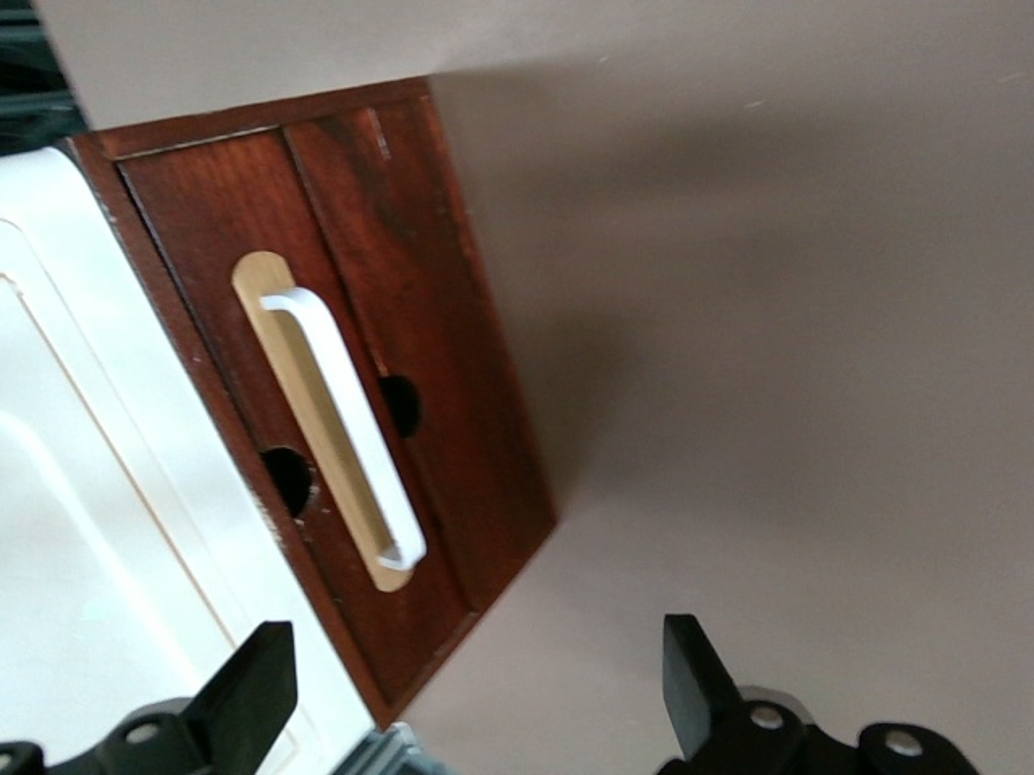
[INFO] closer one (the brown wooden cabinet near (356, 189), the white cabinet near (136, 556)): white cabinet
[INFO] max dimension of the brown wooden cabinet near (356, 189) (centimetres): 34
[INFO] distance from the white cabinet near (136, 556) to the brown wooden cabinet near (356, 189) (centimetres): 21
